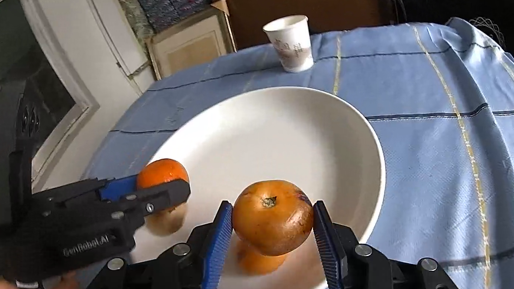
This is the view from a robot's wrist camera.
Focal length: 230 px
Prompt: Could a parallel gripper set to 0.08 m close around the orange-yellow fruit at pixel column 272, row 213? Return JSON.
Response: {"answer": true}

Prompt: Which is the closer of the two, the blue checked cloth or the orange-yellow fruit at pixel column 272, row 213? Return JSON.
Response: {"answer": "orange-yellow fruit"}

Prompt: How far apart, point to point, are the orange-yellow fruit at pixel column 272, row 213 and the white plate at pixel column 301, row 136? Answer in m. Return JSON.
Response: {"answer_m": 0.148}

